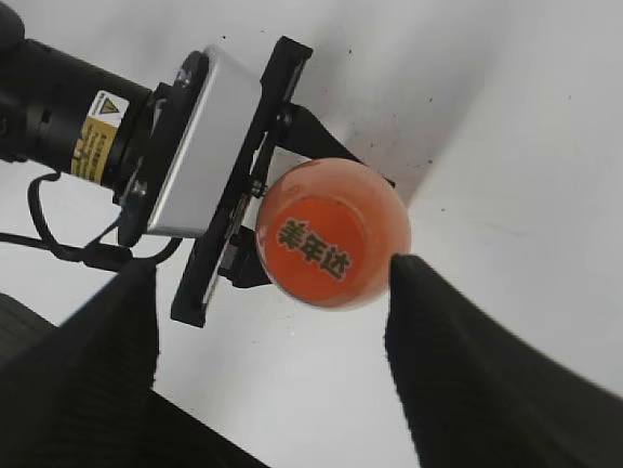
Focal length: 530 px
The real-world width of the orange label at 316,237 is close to 2.8 centimetres.
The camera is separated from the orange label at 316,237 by 14.6 centimetres.
